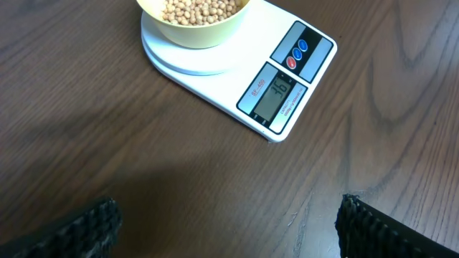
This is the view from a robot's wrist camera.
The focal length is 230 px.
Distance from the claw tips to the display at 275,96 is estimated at 176mm.
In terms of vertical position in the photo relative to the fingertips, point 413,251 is further down.
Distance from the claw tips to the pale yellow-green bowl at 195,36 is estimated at 173mm.
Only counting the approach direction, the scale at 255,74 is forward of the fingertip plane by 184mm.
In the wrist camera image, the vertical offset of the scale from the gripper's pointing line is 14mm up.
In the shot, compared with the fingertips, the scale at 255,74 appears higher.
